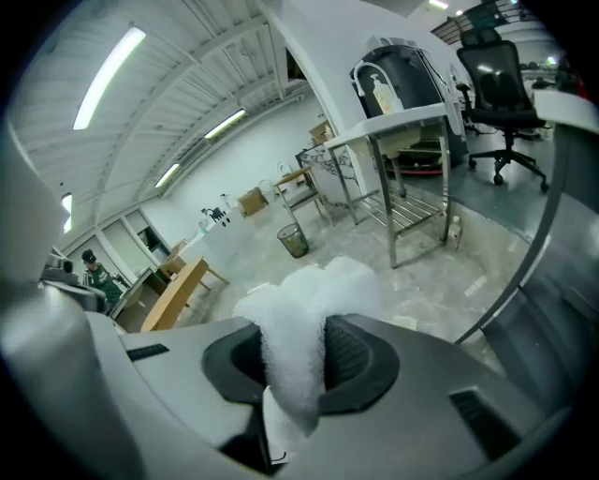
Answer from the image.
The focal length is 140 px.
**So how far away from us is point (393, 317) in this picture? Tell me briefly.**
The scene depth at point (393, 317) is 0.47 m.

**depth from camera for point (393, 185)
Answer in a sentence.**
From the viewpoint of this photo, point (393, 185) is 1.09 m away.

**Point (263, 249) and point (335, 248): which one is nearer to the camera? Tell me briefly.**
Depth-wise, of point (263, 249) and point (335, 248), the nearer is point (335, 248).

**how far away is point (176, 250) from the camera in this shot
Tell me briefly.**
The camera is separated from point (176, 250) by 3.23 m.

**Say the depth of point (391, 171). Tell me briefly.**
From the lens, point (391, 171) is about 1.09 m away.

**How far off is point (243, 155) from whoever took this picture? Tell me briefly.**
The photo places point (243, 155) at a depth of 4.08 m.

